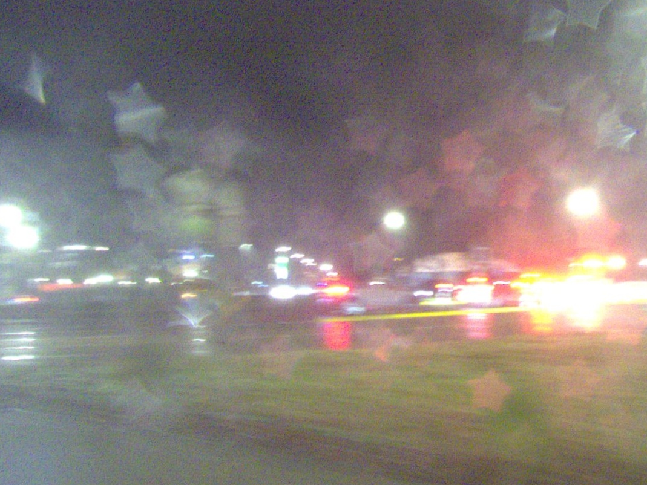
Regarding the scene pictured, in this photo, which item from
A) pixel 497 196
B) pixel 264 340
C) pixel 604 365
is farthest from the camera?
pixel 497 196

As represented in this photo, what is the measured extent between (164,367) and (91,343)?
295 inches

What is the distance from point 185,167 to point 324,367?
342cm

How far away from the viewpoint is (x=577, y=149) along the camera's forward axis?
42.1ft

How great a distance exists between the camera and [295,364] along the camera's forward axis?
359 inches

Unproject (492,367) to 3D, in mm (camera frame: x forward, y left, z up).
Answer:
(8103, -2347, -1689)

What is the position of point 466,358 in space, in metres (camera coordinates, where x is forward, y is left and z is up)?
(9.09, -2.22, -1.75)

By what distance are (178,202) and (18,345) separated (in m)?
9.75

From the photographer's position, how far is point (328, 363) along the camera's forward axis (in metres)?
9.24

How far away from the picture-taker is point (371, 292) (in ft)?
76.1

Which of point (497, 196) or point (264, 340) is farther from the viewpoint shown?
point (497, 196)

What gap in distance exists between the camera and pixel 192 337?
53.8 ft

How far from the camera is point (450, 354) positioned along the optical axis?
9.79 metres

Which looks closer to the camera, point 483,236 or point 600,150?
point 600,150

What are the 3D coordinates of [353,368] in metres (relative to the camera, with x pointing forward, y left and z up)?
(8.86, -0.44, -1.81)

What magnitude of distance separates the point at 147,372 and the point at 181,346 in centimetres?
540

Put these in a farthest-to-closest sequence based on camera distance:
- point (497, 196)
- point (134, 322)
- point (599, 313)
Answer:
point (497, 196), point (599, 313), point (134, 322)

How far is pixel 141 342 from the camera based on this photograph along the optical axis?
15472 mm

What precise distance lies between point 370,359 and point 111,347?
7571 mm

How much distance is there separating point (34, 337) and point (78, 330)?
1.95 metres

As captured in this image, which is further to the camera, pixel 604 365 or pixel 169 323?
pixel 169 323

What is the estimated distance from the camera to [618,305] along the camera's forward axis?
107 feet

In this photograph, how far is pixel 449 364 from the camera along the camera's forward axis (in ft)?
28.2
